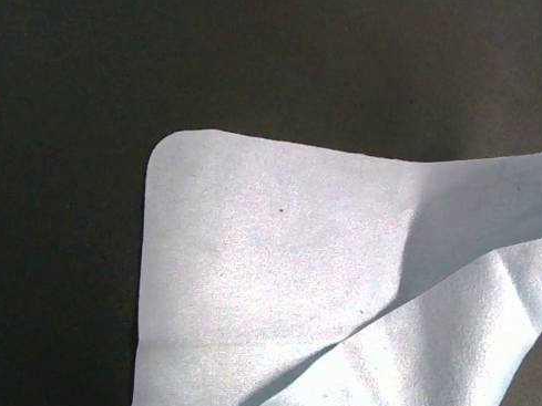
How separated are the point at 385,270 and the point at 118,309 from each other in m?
0.069

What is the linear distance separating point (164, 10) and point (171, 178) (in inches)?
1.70

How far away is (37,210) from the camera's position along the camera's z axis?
106mm

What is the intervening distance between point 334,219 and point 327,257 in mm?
10

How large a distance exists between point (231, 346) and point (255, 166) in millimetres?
45

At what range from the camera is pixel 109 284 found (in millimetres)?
107

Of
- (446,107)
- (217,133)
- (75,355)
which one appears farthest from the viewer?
(446,107)

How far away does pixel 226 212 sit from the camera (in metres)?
0.119

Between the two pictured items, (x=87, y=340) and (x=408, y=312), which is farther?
(x=408, y=312)

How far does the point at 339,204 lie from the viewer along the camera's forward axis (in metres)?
0.130

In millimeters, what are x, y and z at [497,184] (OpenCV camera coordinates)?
(63, -5, 132)

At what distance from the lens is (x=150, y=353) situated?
0.349ft

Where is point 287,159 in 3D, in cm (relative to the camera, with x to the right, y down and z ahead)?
(0.5, -1.1, 12.8)

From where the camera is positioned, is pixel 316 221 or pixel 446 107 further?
pixel 446 107

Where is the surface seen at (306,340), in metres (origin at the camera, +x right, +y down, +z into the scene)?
(0.009, 0.035, 0.119)

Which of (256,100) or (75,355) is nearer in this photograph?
(75,355)

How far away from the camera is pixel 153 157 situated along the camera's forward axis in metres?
0.116

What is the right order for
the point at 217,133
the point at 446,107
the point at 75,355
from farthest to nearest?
1. the point at 446,107
2. the point at 217,133
3. the point at 75,355

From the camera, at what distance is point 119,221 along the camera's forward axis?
111 millimetres

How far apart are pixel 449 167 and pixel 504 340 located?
5.3 centimetres

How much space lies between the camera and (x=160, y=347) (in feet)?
0.352

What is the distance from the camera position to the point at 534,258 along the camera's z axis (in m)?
0.115
